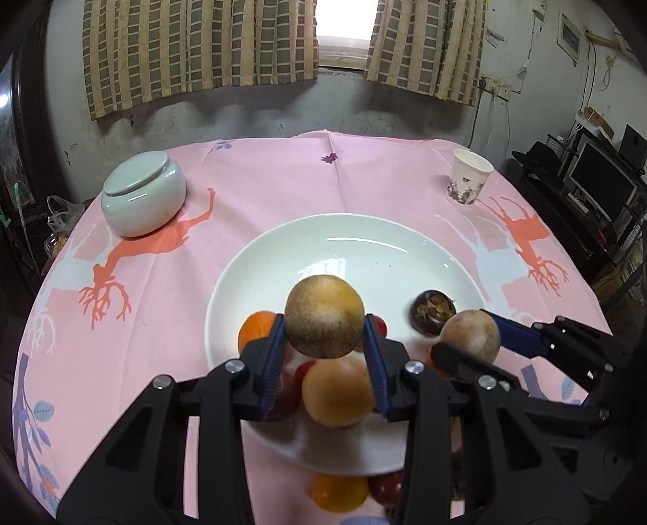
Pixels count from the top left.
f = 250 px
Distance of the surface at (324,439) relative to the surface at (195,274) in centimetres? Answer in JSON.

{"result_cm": 20.3}

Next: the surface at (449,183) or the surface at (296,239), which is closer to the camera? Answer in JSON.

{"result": "surface at (296,239)"}

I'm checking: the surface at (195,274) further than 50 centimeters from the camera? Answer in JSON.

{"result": false}

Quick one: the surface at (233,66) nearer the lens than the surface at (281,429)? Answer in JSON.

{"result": false}

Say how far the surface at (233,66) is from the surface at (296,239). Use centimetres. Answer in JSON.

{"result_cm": 64.8}

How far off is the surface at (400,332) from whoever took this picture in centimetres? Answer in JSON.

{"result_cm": 21.4}

